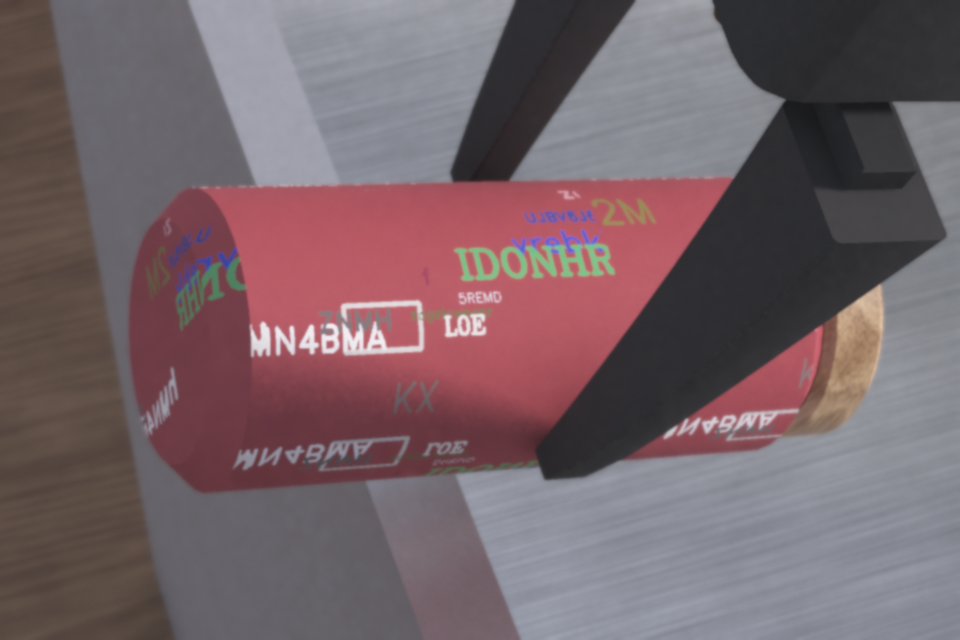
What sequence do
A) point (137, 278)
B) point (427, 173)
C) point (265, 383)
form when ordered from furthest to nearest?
1. point (427, 173)
2. point (137, 278)
3. point (265, 383)

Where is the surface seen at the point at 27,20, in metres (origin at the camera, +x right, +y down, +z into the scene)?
(-0.344, -0.228, 1.885)

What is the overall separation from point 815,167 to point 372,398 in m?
0.114

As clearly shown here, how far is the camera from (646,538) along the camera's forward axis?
0.716m

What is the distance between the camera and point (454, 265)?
0.486 meters

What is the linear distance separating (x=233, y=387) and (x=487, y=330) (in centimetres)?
5.3

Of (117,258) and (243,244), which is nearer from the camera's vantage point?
(243,244)

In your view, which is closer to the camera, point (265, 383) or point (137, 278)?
point (265, 383)

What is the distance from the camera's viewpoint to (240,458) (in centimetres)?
47.3

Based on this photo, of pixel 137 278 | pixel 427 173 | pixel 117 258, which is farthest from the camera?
pixel 117 258

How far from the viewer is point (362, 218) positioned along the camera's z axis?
0.485m

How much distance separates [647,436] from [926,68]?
11.0 centimetres

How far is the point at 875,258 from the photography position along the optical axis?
1.329ft

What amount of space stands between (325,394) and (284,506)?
27.7 centimetres

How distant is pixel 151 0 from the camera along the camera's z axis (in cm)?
74.4

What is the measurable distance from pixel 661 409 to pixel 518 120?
81 millimetres

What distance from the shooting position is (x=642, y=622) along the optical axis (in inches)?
27.52

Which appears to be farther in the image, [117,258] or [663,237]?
[117,258]

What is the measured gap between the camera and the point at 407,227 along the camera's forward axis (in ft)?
1.598

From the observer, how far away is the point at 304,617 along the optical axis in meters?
0.770

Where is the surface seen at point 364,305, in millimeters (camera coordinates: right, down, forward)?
(-22, -3, 475)

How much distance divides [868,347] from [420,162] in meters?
0.297

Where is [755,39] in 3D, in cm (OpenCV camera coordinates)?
(4.3, -4.4, 38.7)
